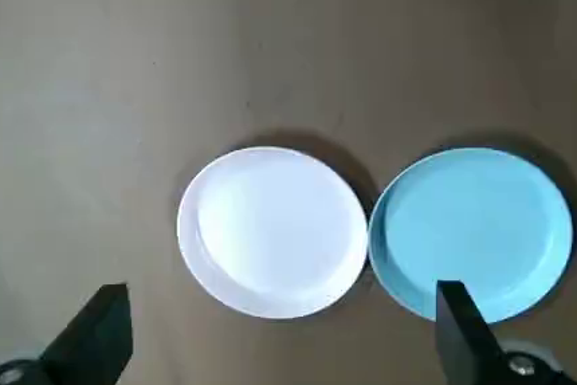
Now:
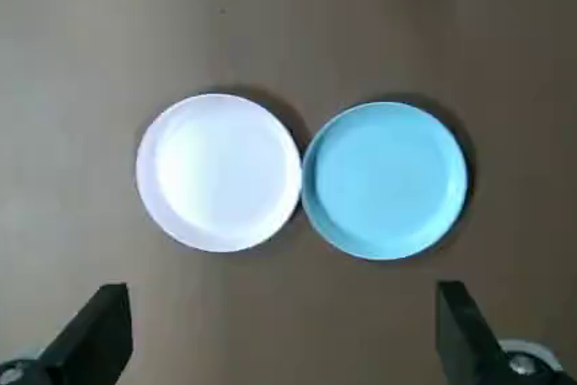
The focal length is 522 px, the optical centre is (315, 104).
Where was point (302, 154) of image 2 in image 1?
[368, 210]
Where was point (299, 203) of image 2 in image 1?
[367, 264]
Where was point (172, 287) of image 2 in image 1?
[228, 351]
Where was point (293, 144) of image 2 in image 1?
[356, 199]
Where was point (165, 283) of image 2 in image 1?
[220, 347]
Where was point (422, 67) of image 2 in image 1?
[514, 102]
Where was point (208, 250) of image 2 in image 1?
[264, 316]
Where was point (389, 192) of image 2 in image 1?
[475, 249]
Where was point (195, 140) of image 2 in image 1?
[241, 196]
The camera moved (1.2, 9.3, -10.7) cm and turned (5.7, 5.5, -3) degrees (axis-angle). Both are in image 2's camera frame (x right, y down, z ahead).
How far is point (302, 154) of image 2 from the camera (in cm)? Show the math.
Match in image 1: (368, 210)
Lens distortion: small
Corrected for the turn = (368, 210) rotated by (-5.7, -5.5, 3) degrees = (311, 266)
Disparity in y = 266 - 154 = 112 px
Pixels from centre = 266 - 104 = 162 px
Depth = (focal length × move down - pixels from centre × move ahead) / disparity = (522 × 9.3 - 162 × (-10.7)) / 112 = (4854.6 - (-1733.4)) / 112 = 6588 / 112 = 58.8 cm
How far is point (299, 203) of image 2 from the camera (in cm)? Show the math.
Match in image 1: (367, 264)
Lens distortion: small
Corrected for the turn = (367, 264) rotated by (-5.7, -5.5, 3) degrees = (308, 323)
Disparity in y = 323 - 203 = 120 px
Pixels from centre = 323 - 104 = 219 px
Depth = (focal length × move down - pixels from centre × move ahead) / disparity = (522 × 9.3 - 219 × (-10.7)) / 120 = (4854.6 - (-2343.3)) / 120 = 7197.9 / 120 = 60.0 cm
